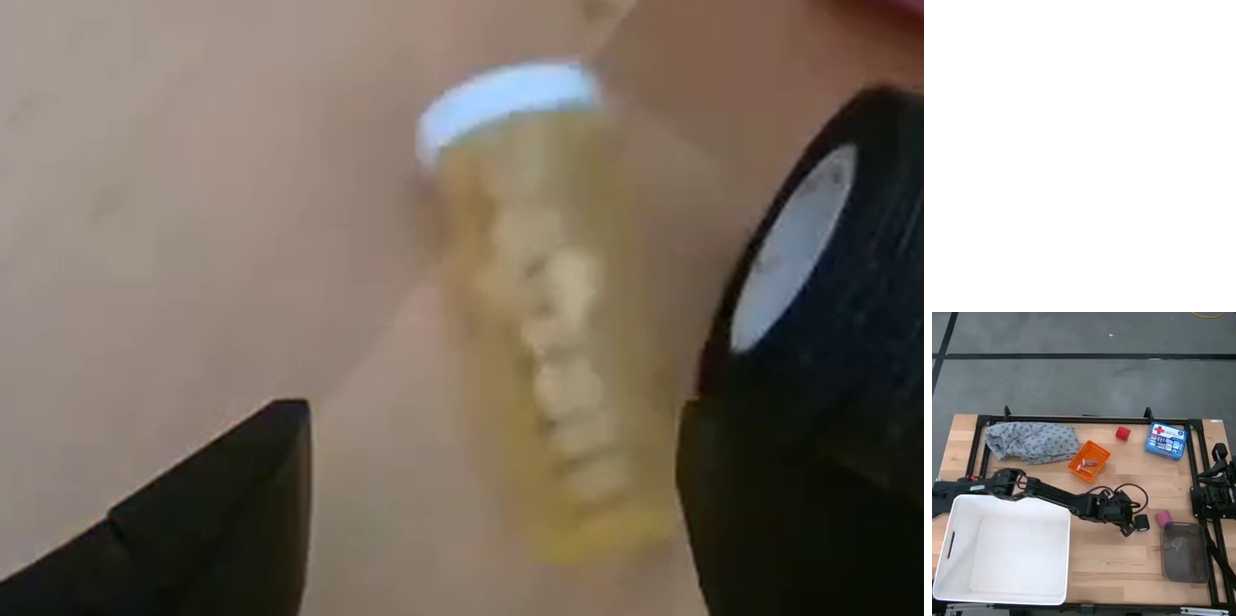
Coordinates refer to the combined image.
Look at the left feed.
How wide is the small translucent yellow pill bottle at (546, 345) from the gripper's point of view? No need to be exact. approx. 28 millimetres
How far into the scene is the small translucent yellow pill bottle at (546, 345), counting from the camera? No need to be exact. approx. 140 millimetres
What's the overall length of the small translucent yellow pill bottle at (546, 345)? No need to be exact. approx. 70 millimetres
